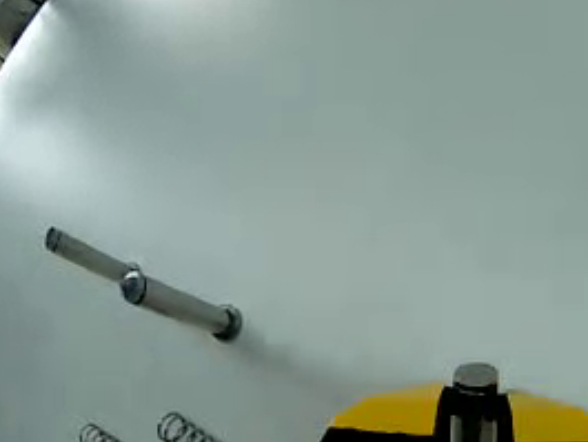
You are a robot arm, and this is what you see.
the point at x=78, y=56 z distance from camera - 43.2 centimetres
the point at x=538, y=329 z distance from camera - 14.0 centimetres
the point at x=542, y=9 z distance from camera - 18.6 centimetres
the point at x=546, y=192 z distance from camera - 15.5 centimetres
the point at x=116, y=32 z distance from camera - 40.5 centimetres
the point at x=269, y=372 z distance from camera - 18.8 centimetres
depth of the point at x=566, y=47 - 17.2 centimetres
the point at x=566, y=47–the point at x=116, y=32 distance - 39.1 centimetres
